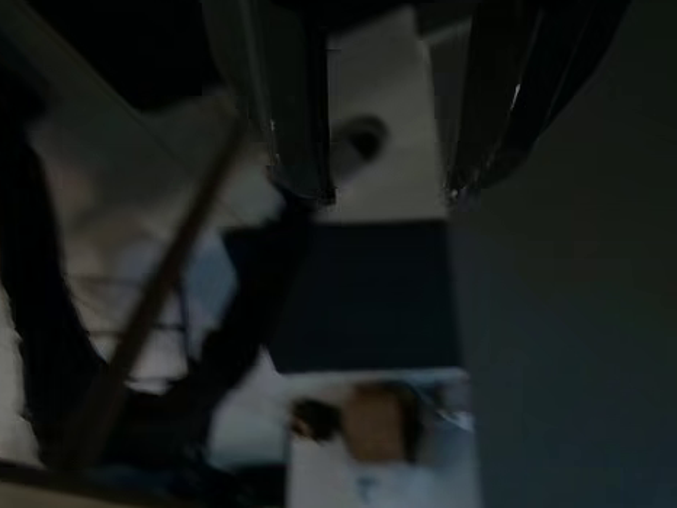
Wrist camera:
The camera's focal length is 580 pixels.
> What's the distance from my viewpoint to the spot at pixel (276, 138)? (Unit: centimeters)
~8.3 cm
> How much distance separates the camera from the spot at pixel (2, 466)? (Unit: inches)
~22.0 in
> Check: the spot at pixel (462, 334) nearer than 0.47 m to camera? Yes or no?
no
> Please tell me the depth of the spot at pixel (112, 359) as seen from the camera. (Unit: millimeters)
~781 mm
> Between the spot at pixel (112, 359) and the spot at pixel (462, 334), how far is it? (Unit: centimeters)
~47.4 cm
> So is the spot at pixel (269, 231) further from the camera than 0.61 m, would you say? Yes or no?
yes
